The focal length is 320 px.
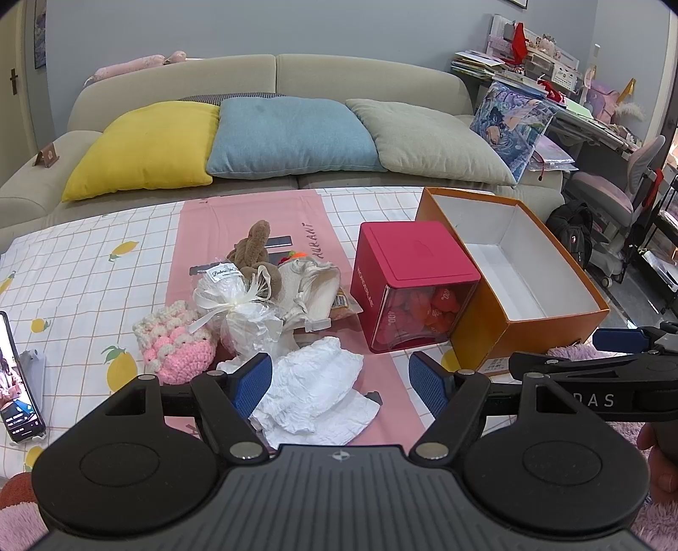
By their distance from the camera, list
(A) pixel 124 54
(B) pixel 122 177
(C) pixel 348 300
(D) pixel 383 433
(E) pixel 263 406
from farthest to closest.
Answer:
1. (A) pixel 124 54
2. (B) pixel 122 177
3. (C) pixel 348 300
4. (D) pixel 383 433
5. (E) pixel 263 406

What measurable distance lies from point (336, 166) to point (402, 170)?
16.6 cm

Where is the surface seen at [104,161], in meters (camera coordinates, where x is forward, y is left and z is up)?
(0.581, 0.584, 0.300)

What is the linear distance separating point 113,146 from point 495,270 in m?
0.940

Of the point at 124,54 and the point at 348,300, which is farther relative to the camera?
the point at 124,54

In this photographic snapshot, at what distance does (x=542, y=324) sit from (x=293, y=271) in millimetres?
315

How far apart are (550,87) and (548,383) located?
1.612 metres

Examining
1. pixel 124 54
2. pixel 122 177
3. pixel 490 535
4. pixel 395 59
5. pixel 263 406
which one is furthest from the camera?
pixel 395 59

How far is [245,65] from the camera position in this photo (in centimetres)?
107.5

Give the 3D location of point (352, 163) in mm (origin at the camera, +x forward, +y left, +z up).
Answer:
(750, -29, 296)

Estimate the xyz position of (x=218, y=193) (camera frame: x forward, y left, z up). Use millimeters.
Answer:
(671, 282, 207)

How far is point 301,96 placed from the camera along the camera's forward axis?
117.8cm

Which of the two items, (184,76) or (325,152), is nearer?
(325,152)

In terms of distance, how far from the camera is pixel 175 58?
103.0cm

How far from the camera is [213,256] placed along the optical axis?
0.501 metres

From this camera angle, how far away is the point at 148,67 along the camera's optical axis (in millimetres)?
994

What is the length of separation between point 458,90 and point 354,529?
175.9 cm

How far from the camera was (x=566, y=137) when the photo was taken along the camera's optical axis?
1.416m

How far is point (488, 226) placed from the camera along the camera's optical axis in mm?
575

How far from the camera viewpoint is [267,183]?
0.737 metres

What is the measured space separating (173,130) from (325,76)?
811 mm

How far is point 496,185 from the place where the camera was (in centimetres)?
84.2

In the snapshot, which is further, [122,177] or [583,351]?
[122,177]
